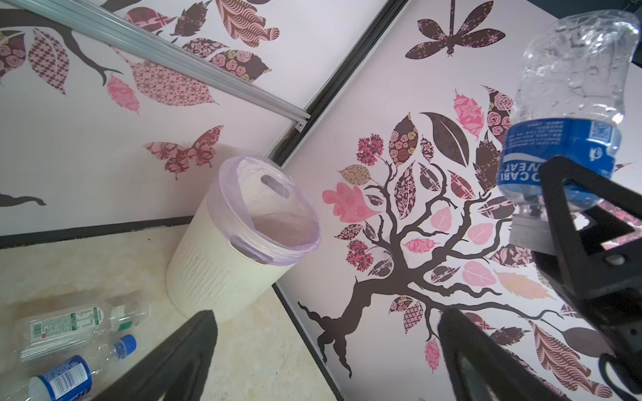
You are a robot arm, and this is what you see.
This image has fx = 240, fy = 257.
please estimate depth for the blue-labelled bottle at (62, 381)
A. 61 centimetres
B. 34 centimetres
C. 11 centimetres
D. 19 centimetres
B
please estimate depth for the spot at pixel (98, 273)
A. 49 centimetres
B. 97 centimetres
A
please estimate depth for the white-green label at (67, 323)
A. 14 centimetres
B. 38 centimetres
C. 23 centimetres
B
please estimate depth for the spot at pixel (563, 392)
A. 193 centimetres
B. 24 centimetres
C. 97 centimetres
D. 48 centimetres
D
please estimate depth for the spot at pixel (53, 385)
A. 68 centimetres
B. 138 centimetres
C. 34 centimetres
C
